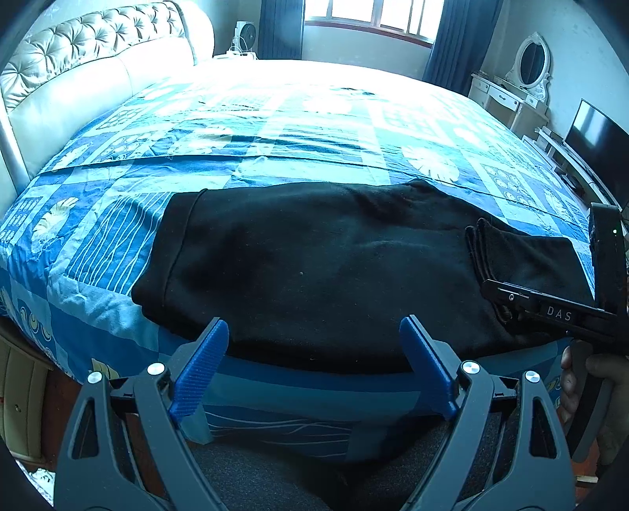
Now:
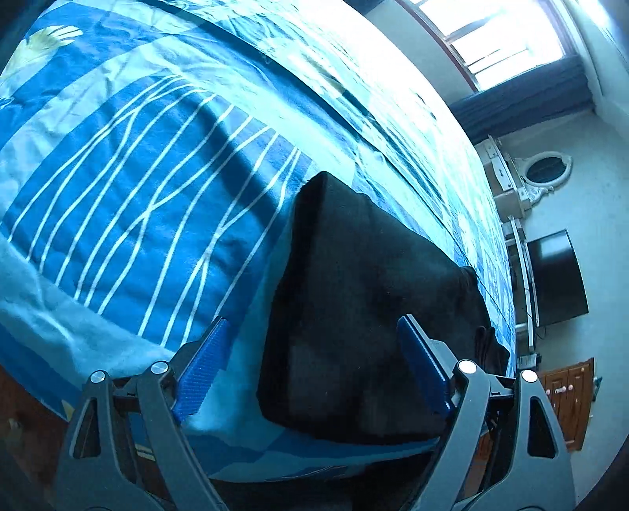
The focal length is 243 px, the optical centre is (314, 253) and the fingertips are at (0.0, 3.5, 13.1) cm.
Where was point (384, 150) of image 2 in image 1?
[268, 152]
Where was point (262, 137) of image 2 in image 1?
[161, 198]
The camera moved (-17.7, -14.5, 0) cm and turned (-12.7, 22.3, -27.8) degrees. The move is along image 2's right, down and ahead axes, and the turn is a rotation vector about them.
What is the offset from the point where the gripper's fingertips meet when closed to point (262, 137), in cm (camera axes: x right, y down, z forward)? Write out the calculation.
Same point in image 1: (161, 198)
Lens distortion: too large to triangulate
Depth by eye ≈ 15.2 cm
Right of the camera ≈ -3.6 cm
Down from the camera ≈ -8.1 cm
From the fingertips = (right, down, depth) - fingertips = (-3.6, -8.1, 15.2) - (0.0, 3.5, 13.1) = (-3.6, -11.6, 2.1) cm
Would the fingertips close on that exact spot? no
